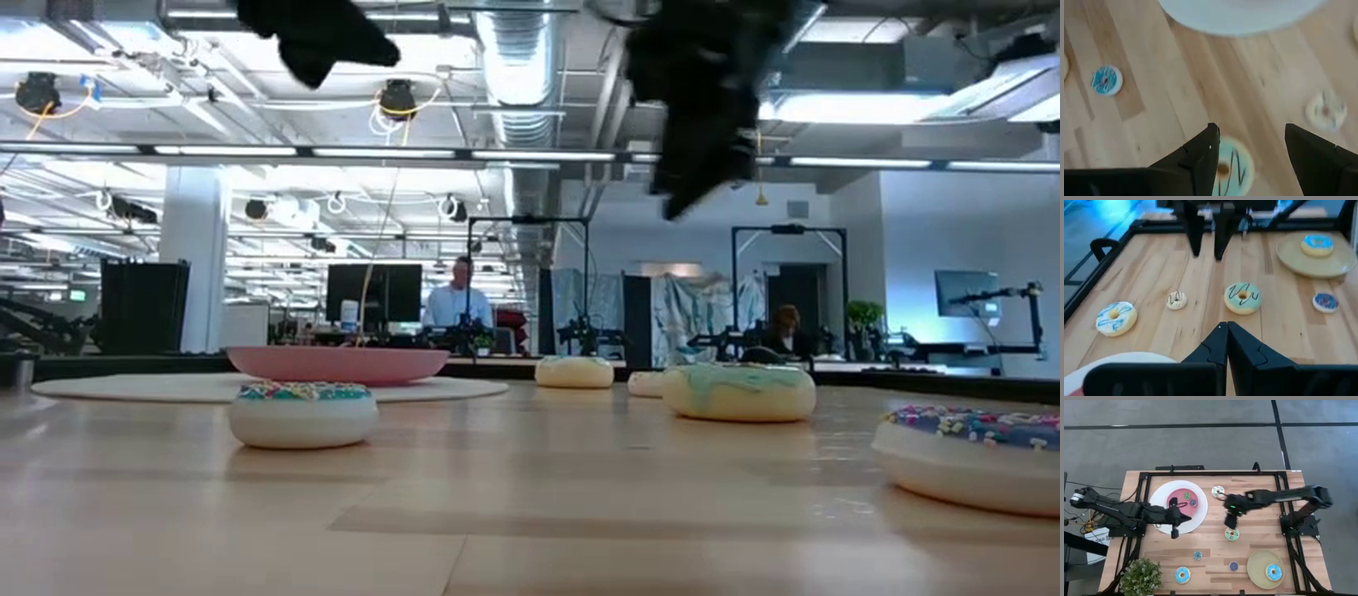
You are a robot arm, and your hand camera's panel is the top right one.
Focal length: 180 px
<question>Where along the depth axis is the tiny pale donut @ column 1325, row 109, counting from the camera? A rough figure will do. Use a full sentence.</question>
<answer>The scene depth at the tiny pale donut @ column 1325, row 109 is 221 millimeters.</answer>
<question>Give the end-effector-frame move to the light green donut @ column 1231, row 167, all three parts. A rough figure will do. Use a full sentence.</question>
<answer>In gripper coordinates, the offset from the fingertips to the light green donut @ column 1231, row 167 is 16 millimeters left, 100 millimeters down and 80 millimeters forward.</answer>
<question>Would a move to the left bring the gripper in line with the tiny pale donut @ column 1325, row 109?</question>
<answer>No.</answer>
